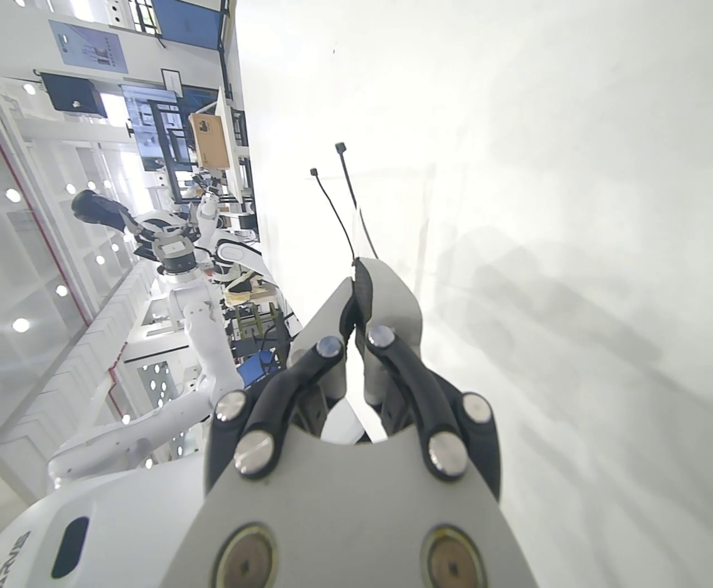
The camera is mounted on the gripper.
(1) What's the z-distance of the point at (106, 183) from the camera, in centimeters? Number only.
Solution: 441.5
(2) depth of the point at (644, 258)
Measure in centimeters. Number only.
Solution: 7.2
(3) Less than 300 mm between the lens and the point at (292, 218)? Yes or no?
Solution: no
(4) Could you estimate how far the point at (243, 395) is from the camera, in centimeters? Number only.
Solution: 7.0
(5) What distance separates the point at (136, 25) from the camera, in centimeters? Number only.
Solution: 372.7
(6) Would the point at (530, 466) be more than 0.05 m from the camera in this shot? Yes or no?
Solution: yes
